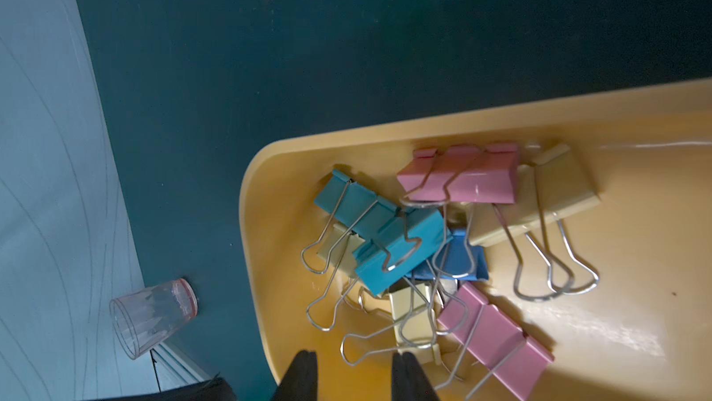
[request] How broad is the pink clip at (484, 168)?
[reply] 2.7 centimetres, roughly.
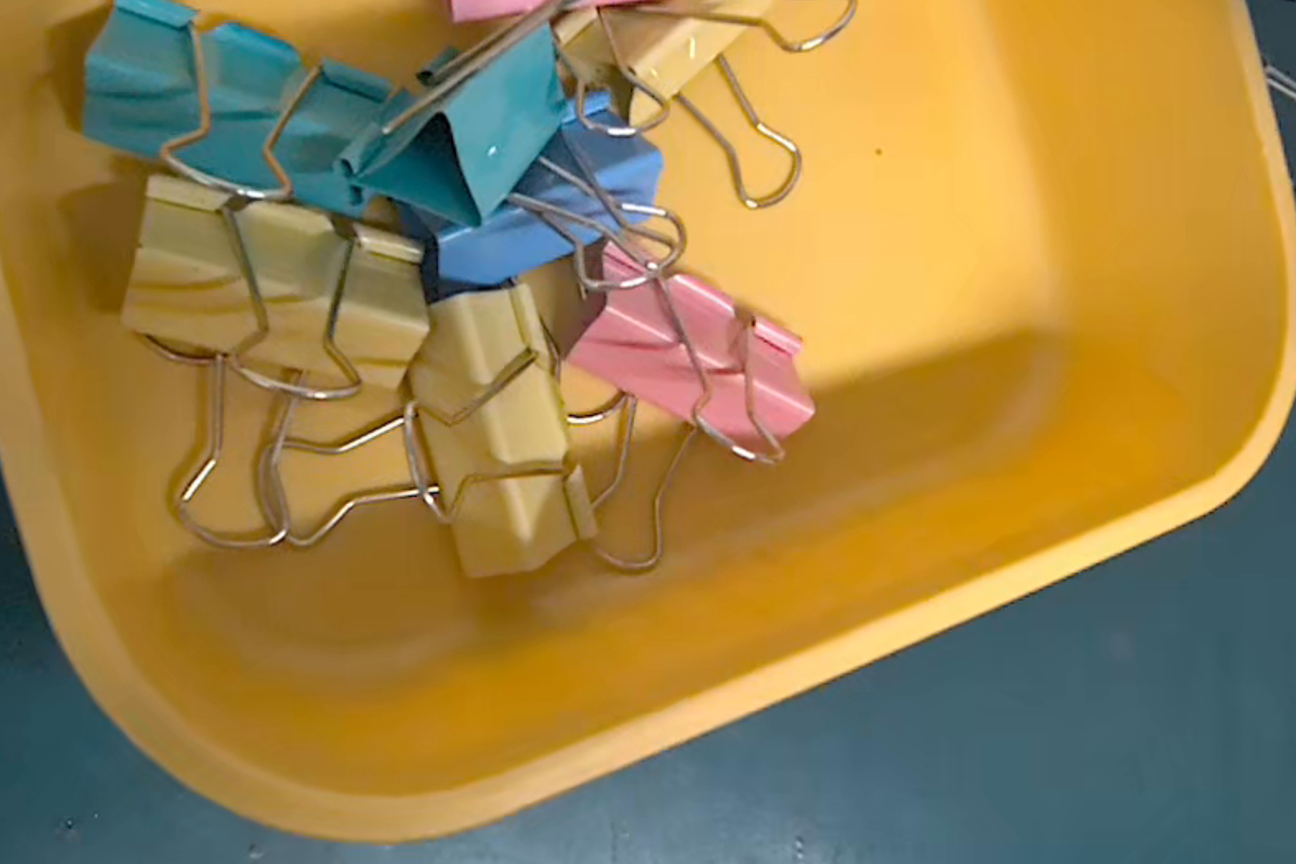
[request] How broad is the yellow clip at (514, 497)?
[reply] 2.8 centimetres, roughly.
